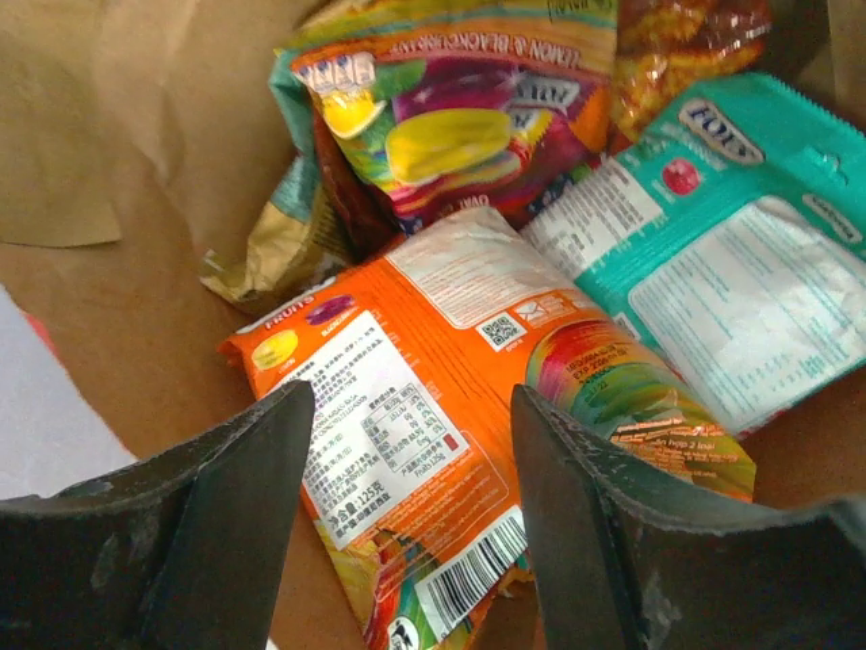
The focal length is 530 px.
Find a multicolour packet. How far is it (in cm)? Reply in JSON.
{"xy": [458, 104], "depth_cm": 20.0}
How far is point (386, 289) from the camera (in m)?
0.200
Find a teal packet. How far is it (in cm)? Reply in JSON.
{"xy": [713, 237], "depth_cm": 18.0}
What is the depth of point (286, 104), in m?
0.227
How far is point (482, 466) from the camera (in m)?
0.158
